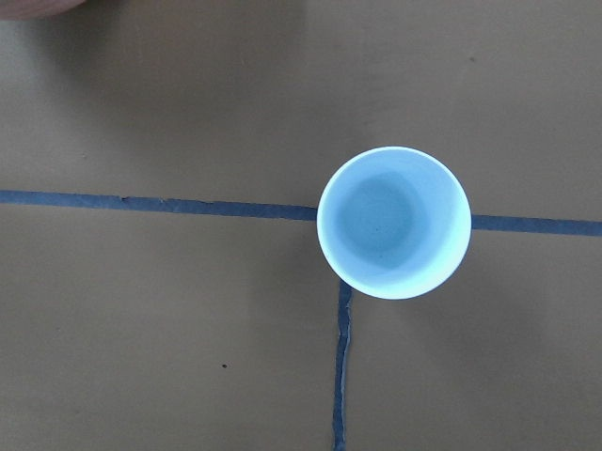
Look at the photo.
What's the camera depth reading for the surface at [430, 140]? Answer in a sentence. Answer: In this image, the depth of the surface at [430, 140] is roughly 11.7 inches.
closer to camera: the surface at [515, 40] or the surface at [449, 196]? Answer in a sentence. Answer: The surface at [515, 40] and the surface at [449, 196] differ in depth, and the closer of them is the surface at [449, 196].
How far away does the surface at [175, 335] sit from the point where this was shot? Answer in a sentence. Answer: From the look of it, the surface at [175, 335] is 12.4 inches from the camera.
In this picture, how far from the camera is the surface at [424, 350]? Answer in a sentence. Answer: In this image, the depth of the surface at [424, 350] is roughly 11.9 inches.
